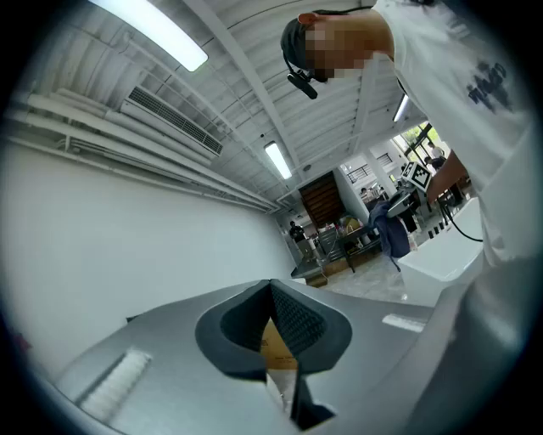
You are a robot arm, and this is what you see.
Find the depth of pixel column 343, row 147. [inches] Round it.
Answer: 105in
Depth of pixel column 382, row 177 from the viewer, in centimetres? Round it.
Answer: 269cm
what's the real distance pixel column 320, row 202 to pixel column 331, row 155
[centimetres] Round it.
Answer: 171cm
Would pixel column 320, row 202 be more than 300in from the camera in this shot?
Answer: No
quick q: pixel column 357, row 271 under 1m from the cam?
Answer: No
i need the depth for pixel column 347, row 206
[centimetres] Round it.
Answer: 391cm
